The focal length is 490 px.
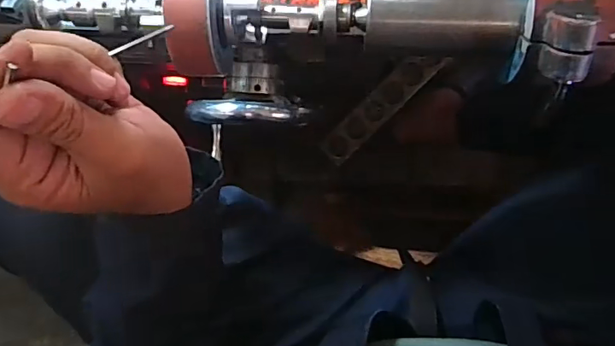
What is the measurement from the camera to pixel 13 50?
192 millimetres

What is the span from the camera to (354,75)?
0.823m

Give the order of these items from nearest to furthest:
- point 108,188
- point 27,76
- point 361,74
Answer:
point 27,76 < point 108,188 < point 361,74

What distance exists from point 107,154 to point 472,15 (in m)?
0.236

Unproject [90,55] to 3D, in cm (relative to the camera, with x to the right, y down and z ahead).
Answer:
(-10.1, -5.5, 22.8)

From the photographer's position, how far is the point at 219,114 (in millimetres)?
460

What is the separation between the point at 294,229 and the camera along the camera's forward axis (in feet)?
1.619

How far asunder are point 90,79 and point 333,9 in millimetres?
169

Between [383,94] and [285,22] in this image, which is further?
[383,94]

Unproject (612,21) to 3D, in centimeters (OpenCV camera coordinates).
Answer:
(18.2, -9.0, 28.9)

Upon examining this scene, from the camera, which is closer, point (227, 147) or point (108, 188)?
point (108, 188)

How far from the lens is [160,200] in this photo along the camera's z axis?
264 mm

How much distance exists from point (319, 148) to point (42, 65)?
701mm

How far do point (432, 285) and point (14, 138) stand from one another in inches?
15.38

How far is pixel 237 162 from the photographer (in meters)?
0.909

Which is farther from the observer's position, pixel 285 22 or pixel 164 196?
pixel 285 22

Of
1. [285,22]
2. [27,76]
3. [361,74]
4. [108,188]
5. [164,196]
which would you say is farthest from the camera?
[361,74]

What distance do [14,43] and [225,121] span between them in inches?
10.50

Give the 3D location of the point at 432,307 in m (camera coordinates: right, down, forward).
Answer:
(0.112, 0.120, 0.434)

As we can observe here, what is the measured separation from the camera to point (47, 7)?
1.134 ft

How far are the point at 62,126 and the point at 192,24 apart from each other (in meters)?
0.132

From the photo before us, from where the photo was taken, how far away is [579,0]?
0.291 meters

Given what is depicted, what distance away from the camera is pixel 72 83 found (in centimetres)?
21.3
